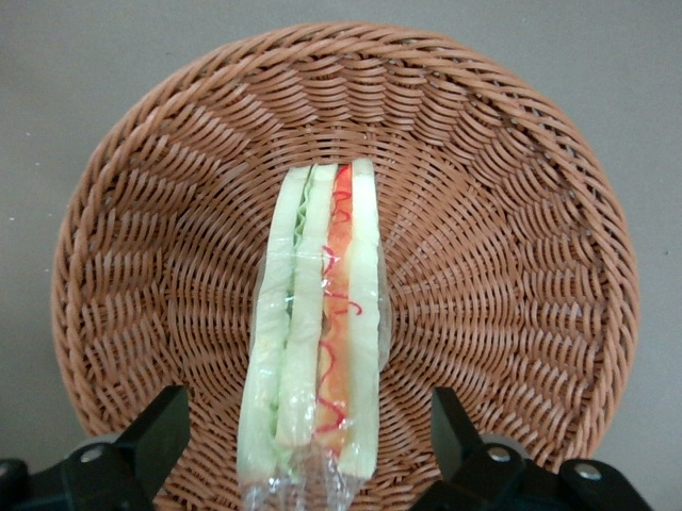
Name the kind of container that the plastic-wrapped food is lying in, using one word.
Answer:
Basket
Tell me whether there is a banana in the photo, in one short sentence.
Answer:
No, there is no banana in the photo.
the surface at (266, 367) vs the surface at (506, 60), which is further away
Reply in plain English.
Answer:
Measured from the camera, the farther of the surface at (266, 367) and the surface at (506, 60) is the surface at (506, 60).
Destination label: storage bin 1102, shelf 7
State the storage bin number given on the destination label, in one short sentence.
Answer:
The storage bin number is 1102.
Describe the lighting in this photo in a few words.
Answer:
Dim, fairly even lighting
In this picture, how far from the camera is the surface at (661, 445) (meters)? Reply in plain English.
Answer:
The depth of the surface at (661, 445) is 0.278 meters.
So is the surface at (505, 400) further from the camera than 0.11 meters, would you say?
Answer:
Yep.
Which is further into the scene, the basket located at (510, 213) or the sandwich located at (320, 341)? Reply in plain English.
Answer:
Of the basket located at (510, 213) and the sandwich located at (320, 341), the camera is farther from the basket.
